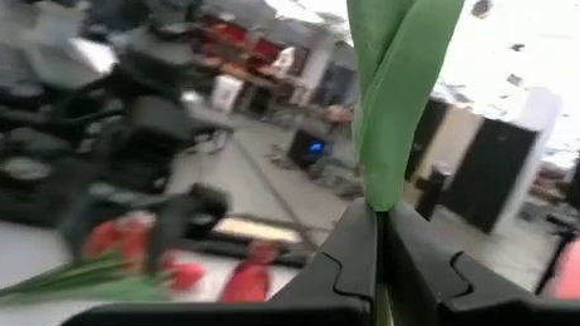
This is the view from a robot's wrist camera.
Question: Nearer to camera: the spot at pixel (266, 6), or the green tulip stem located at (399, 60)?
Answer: the green tulip stem located at (399, 60)

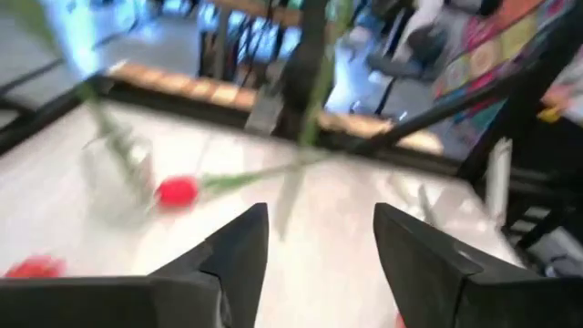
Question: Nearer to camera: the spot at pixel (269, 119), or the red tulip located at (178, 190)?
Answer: the red tulip located at (178, 190)

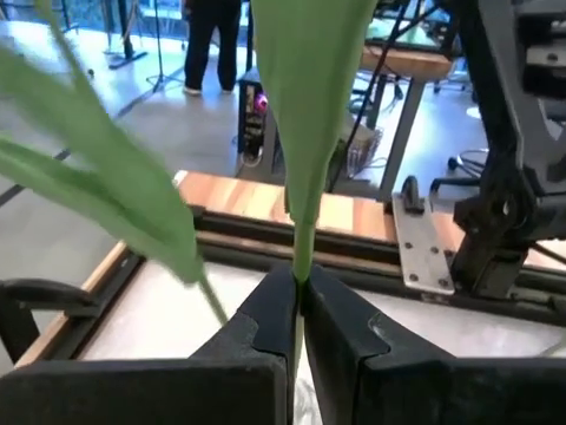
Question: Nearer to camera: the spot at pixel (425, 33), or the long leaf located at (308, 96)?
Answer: the long leaf located at (308, 96)

